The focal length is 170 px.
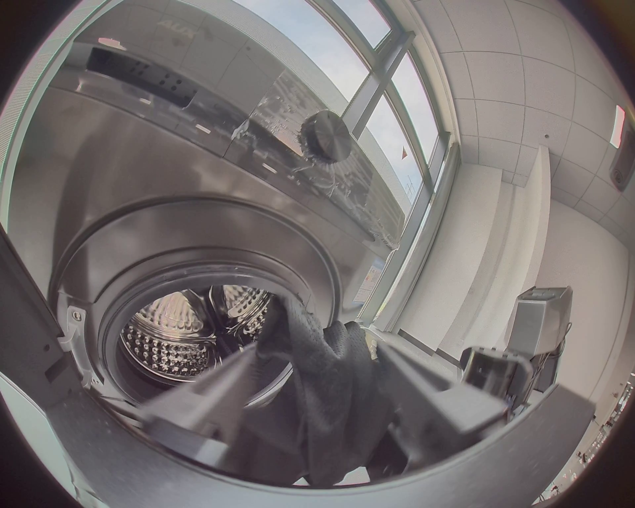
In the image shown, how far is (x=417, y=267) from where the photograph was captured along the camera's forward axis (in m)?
1.906

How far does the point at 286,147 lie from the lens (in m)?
0.141

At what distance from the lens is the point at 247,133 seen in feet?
0.387

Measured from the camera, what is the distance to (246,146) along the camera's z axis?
0.409 ft

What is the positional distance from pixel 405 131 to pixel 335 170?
1666mm

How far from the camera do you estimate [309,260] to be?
9.34 inches

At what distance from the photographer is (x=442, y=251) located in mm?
1908

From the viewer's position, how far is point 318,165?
0.170 metres

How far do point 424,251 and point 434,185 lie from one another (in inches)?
36.16

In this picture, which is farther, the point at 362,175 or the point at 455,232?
the point at 455,232

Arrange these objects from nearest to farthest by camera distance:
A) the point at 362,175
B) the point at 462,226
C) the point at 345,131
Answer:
the point at 345,131
the point at 362,175
the point at 462,226

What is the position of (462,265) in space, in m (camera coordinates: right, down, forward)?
(1.799, 0.139, 1.725)

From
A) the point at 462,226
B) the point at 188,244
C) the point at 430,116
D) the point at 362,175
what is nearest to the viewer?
the point at 188,244

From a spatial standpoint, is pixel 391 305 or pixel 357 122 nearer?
pixel 357 122

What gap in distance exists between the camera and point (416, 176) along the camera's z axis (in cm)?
170.1

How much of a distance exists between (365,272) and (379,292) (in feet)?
5.860

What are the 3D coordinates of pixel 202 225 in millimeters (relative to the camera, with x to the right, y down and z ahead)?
(-104, -26, 138)

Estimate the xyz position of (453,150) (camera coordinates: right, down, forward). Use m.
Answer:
(1.901, -1.436, 1.759)

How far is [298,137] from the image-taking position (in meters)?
0.145

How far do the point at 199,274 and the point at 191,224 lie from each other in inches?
1.88

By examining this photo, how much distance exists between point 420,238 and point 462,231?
614mm

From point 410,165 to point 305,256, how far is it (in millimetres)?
1876

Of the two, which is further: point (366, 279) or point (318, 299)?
point (366, 279)
